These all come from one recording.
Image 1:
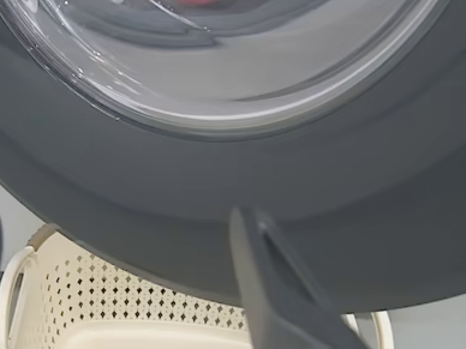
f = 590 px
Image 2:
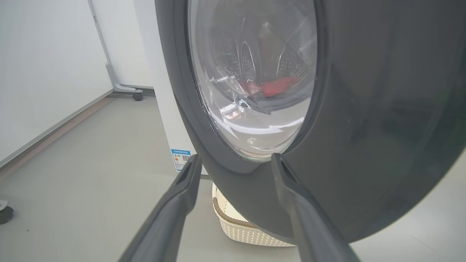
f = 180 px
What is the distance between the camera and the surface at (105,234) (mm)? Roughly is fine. The surface at (105,234) sits about 443 mm away.
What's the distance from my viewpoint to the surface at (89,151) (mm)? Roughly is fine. 671 mm.
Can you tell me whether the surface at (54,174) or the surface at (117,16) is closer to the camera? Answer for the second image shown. The surface at (54,174) is the nearer one.
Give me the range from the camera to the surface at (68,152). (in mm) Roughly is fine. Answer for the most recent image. Approximately 657 mm.
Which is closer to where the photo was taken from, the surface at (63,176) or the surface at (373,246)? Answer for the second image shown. It looks like the surface at (373,246) is nearer.
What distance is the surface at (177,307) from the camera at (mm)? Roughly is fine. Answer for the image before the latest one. Around 569 mm.
